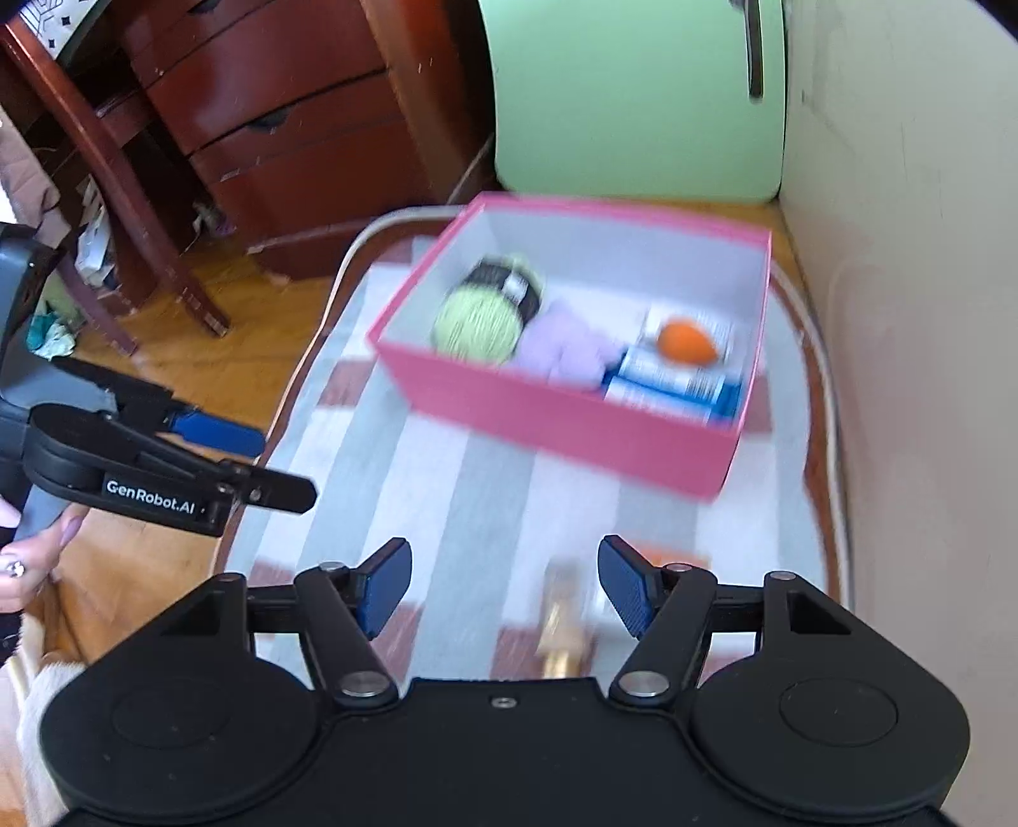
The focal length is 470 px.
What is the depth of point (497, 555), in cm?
34.6
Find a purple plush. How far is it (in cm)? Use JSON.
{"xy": [566, 349], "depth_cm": 37.9}
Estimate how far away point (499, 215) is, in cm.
42.6
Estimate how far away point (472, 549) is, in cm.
35.1
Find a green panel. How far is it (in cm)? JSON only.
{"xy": [636, 95], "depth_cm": 43.2}
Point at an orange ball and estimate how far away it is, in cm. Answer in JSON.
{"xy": [685, 339], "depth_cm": 34.8}
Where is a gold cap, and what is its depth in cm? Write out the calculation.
Pixel: (560, 626)
Edge pixels: (540, 617), (588, 621)
Span in the image = √((588 - 540)² + (621 - 617)²) = 48 px
Actual span ≈ 3.0 cm
Distance from the camera = focal length × actual span / span in the image = 470 × 3.0 / 48 = 29.4 cm
